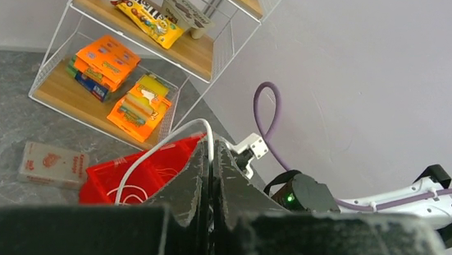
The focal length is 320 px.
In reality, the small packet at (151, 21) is 4.8 cm wide.
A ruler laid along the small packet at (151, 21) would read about 11.6 cm.
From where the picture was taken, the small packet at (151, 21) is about 61.3 cm away.
